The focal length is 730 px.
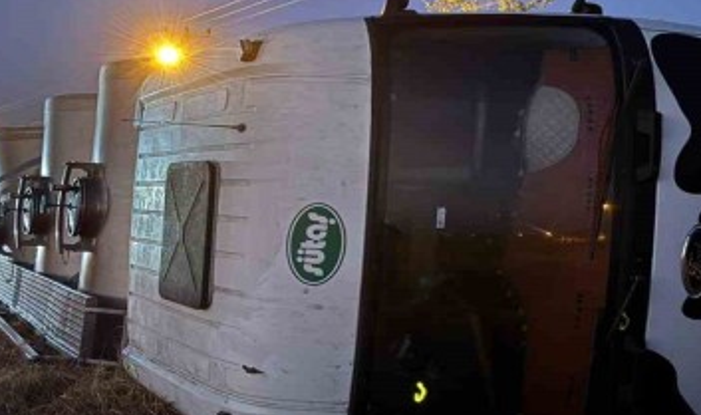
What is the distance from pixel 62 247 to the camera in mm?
5758

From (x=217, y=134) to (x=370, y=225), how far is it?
89 cm

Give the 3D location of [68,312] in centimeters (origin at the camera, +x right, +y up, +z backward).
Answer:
(-214, -80, -535)

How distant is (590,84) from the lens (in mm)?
3131

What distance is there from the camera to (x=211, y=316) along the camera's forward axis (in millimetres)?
3118

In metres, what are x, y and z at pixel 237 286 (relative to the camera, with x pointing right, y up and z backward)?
(-0.47, -0.33, -3.00)

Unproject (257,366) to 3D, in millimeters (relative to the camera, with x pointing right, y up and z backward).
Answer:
(-379, -640, -2899)

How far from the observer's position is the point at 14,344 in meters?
6.27

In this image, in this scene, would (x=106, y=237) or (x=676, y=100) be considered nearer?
(x=676, y=100)

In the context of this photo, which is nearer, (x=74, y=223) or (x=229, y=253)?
(x=229, y=253)

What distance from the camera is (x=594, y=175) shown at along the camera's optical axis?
3058mm

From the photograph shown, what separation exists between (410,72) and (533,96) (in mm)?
571

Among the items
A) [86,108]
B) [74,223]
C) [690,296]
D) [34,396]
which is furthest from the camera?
[86,108]

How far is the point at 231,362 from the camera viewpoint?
9.78 feet

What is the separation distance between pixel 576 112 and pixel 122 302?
3.49 metres

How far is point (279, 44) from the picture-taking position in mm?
3086

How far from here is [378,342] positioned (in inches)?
119

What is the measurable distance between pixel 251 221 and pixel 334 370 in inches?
27.2

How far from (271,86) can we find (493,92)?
1027mm

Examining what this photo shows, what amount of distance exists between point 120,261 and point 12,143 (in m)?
5.15

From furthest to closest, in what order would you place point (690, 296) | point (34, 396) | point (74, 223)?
point (74, 223) > point (34, 396) > point (690, 296)

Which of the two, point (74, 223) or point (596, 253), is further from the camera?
point (74, 223)

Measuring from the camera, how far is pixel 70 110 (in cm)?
726
